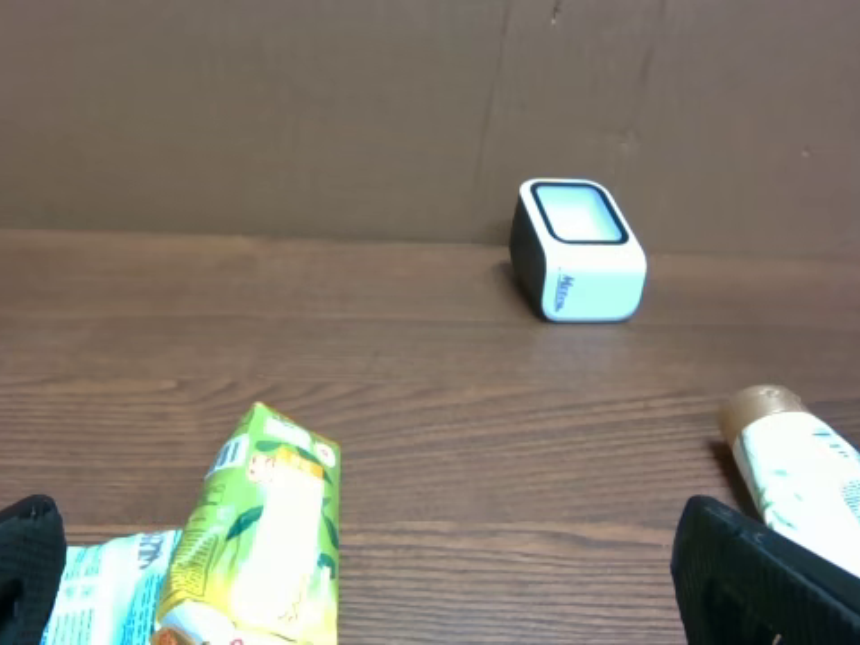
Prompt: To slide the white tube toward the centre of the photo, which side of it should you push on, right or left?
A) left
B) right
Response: B

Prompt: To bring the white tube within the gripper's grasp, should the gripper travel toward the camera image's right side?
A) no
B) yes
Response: B

